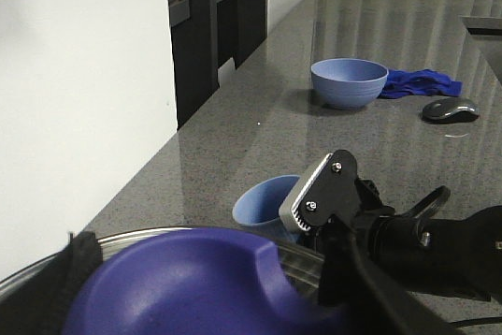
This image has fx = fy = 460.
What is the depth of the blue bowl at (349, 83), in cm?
81.8
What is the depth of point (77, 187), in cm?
54.7
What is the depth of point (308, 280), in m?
0.179
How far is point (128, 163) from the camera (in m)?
0.665
